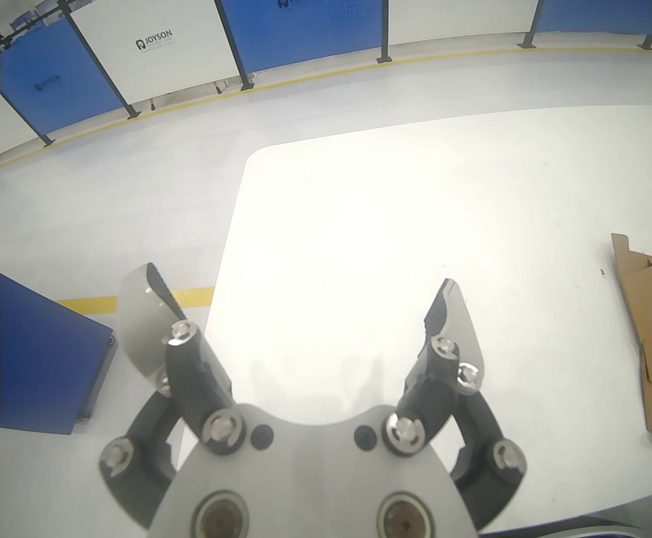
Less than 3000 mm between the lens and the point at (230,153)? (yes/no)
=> yes
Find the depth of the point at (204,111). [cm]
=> 263.8 cm, roughly.
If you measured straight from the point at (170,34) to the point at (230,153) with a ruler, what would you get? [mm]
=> Approximately 1712 mm.
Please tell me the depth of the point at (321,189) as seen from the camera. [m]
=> It's roughly 0.423 m from the lens.
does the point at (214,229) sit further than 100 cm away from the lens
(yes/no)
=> yes
